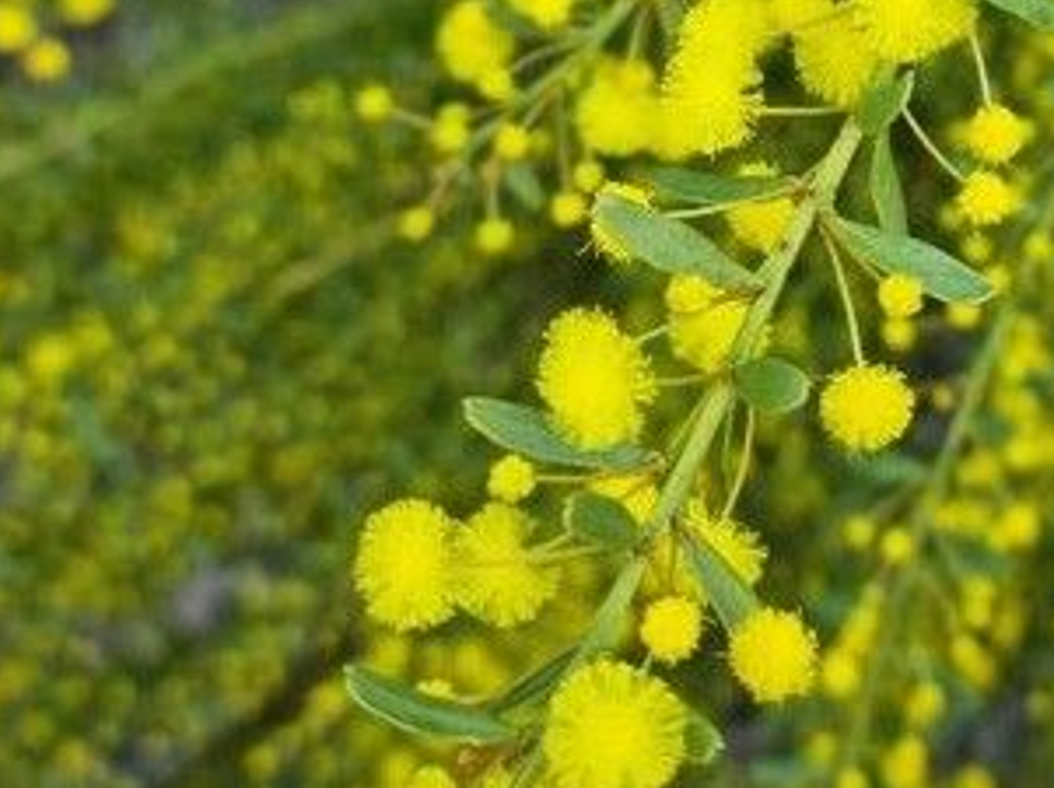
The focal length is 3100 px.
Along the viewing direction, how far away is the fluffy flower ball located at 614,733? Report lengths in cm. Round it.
21 centimetres
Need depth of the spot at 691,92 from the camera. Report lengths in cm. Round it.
23 centimetres
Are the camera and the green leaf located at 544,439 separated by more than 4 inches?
yes
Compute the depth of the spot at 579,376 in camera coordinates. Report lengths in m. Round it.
0.22 metres
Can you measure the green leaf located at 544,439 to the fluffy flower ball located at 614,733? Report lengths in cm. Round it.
2 centimetres
